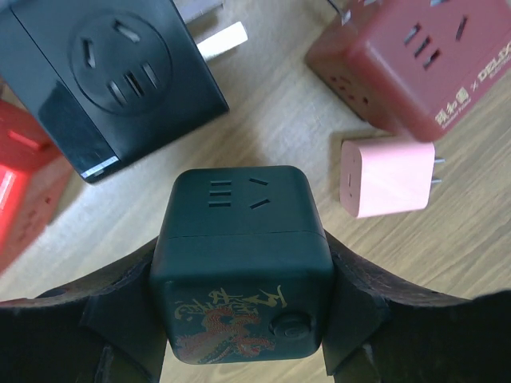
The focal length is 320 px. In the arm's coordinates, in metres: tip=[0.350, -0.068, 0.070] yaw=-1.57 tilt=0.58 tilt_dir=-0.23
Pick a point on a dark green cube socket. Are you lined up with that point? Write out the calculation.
Dark green cube socket: at (239, 263)
Spot straight below the gripper: (246, 234)
Error right in the picture: about -0.007 m
Error up in the picture: about 0.017 m (measured parallel to the ground, though from here the point appears below the landing spot)
Picture right, in the arm's axes = (cos(yaw), sin(yaw)) = (cos(-1.57), sin(-1.57)) = (0.001, -1.000)
Picture up, in the arm's axes = (-sin(yaw), cos(yaw)) = (1.000, 0.001)
Move = error right * picture right + error up * picture up = -0.007 * (0.001, -1.000) + 0.017 * (1.000, 0.001) = (0.017, 0.007) m
Goal = tip + move = (0.350, -0.068) + (0.017, 0.007) = (0.367, -0.061) m
Distance to move = sqrt(0.017^2 + 0.007^2) = 0.018 m
Lined up (within 0.02 m)? 0.018 < 0.02, so yes
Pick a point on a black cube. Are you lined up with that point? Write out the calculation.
Black cube: at (112, 80)
Spot straight below the gripper: (246, 234)
Error right in the picture: about -0.043 m
Error up in the picture: about 0.068 m
Picture right, in the arm's axes = (cos(yaw), sin(yaw)) = (cos(-1.57), sin(-1.57)) = (0.001, -1.000)
Picture up, in the arm's axes = (-sin(yaw), cos(yaw)) = (1.000, 0.001)
Move = error right * picture right + error up * picture up = -0.043 * (0.001, -1.000) + 0.068 * (1.000, 0.001) = (0.068, 0.043) m
Goal = tip + move = (0.350, -0.068) + (0.068, 0.043) = (0.418, -0.025) m
Distance to move = sqrt(0.068^2 + 0.043^2) = 0.080 m
Lined up (within 0.02 m)? 0.080 >= 0.02, so no
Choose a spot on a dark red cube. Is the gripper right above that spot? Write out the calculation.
Dark red cube: at (415, 56)
Spot straight below the gripper: (246, 234)
Error right in the picture: about 0.066 m
Error up in the picture: about 0.076 m
Picture right, in the arm's axes = (cos(yaw), sin(yaw)) = (cos(-1.57), sin(-1.57)) = (0.001, -1.000)
Picture up, in the arm's axes = (-sin(yaw), cos(yaw)) = (1.000, 0.001)
Move = error right * picture right + error up * picture up = 0.066 * (0.001, -1.000) + 0.076 * (1.000, 0.001) = (0.076, -0.066) m
Goal = tip + move = (0.350, -0.068) + (0.076, -0.066) = (0.426, -0.134) m
Distance to move = sqrt(0.076^2 + (-0.066)^2) = 0.101 m
Lined up (within 0.02 m)? 0.101 >= 0.02, so no
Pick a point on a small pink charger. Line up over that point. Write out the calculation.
Small pink charger: at (389, 177)
Spot straight below the gripper: (246, 234)
Error right in the picture: about 0.081 m
Error up in the picture: about 0.019 m
Picture right, in the arm's axes = (cos(yaw), sin(yaw)) = (cos(-1.57), sin(-1.57)) = (0.001, -1.000)
Picture up, in the arm's axes = (-sin(yaw), cos(yaw)) = (1.000, 0.001)
Move = error right * picture right + error up * picture up = 0.081 * (0.001, -1.000) + 0.019 * (1.000, 0.001) = (0.019, -0.081) m
Goal = tip + move = (0.350, -0.068) + (0.019, -0.081) = (0.369, -0.149) m
Distance to move = sqrt(0.019^2 + (-0.081)^2) = 0.083 m
Lined up before the move (within 0.02 m)? 0.083 >= 0.02, so no
